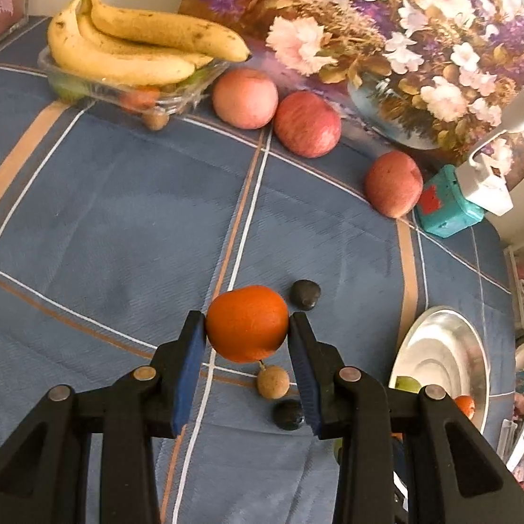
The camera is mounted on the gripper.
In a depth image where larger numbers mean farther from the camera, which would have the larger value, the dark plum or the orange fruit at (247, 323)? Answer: the dark plum
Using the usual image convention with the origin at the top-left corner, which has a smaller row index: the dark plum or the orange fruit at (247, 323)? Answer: the orange fruit
